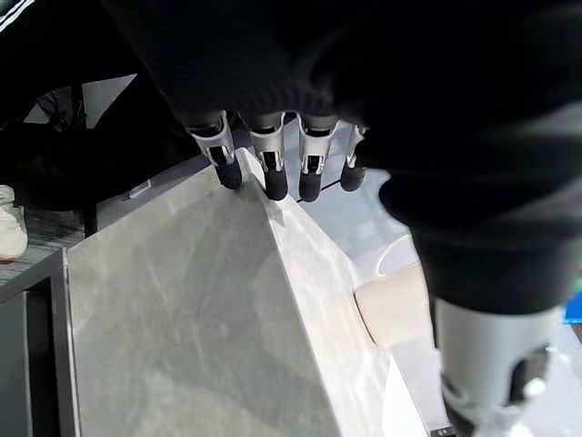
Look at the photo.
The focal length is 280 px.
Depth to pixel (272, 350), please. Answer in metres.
0.137
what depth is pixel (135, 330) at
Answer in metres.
0.157
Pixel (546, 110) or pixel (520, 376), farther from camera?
pixel (520, 376)
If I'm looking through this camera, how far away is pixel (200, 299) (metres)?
0.151
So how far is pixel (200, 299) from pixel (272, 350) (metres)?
0.047
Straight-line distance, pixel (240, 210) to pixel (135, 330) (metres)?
0.088
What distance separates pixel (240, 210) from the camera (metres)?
0.161
